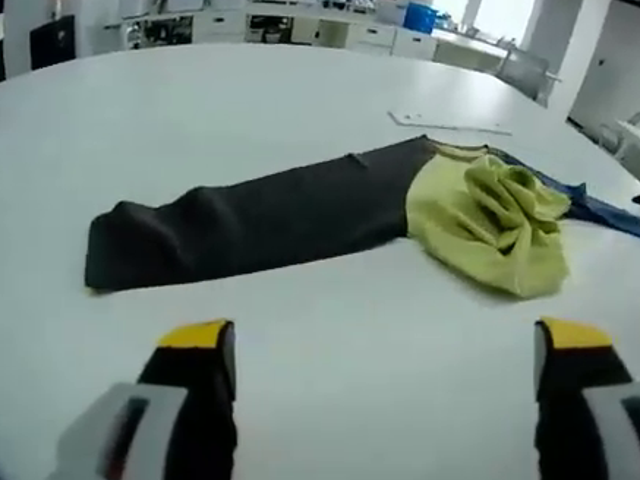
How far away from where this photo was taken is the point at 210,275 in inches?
9.30

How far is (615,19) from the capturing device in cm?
207.6

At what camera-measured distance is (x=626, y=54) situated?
7.138 feet

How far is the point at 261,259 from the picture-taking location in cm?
25.3

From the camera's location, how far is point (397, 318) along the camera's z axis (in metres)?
0.227

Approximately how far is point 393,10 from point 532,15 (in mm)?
3294

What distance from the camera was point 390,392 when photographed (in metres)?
0.184

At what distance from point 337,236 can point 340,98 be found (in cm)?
36.8

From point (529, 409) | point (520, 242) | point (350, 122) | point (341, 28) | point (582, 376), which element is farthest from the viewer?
point (341, 28)

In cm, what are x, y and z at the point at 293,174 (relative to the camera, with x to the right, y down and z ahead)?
(-3.1, -7.2, 34.1)

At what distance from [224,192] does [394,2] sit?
119.05 inches

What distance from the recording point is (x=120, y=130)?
380mm

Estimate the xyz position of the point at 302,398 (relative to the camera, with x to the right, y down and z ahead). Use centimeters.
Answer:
(-1.6, 10.1, 17.9)

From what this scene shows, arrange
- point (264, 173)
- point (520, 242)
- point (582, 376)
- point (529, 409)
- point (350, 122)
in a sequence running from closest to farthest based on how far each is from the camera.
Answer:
point (582, 376), point (529, 409), point (520, 242), point (264, 173), point (350, 122)

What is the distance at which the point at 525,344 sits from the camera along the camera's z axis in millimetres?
206

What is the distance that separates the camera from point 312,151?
1.269 ft

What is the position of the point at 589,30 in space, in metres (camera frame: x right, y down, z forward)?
(3.623, -2.841, 2.231)

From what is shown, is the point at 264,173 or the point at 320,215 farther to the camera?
the point at 264,173

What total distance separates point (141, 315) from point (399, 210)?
26.1 cm

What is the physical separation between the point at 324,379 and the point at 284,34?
16.763ft

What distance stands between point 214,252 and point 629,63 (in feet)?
18.293

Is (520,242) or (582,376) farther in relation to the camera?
(520,242)

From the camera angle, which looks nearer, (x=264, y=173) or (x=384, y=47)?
(x=264, y=173)
